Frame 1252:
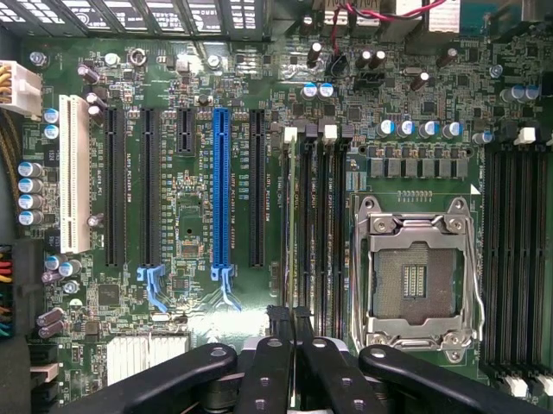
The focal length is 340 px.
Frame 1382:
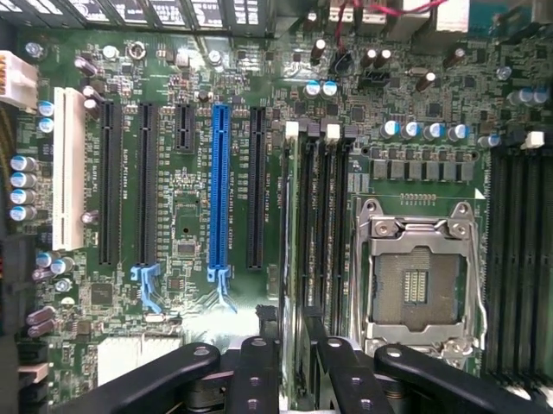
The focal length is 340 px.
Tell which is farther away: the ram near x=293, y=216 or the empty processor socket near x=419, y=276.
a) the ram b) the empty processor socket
b)
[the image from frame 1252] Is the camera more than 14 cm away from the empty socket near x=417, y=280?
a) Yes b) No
a)
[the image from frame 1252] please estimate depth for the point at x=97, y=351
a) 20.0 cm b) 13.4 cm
a)
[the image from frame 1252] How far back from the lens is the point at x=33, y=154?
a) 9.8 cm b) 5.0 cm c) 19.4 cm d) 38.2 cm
c)
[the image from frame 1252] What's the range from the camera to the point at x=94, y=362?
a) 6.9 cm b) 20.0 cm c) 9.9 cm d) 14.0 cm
b)
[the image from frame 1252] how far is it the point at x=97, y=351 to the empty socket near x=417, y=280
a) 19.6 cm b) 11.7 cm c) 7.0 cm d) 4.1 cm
a)
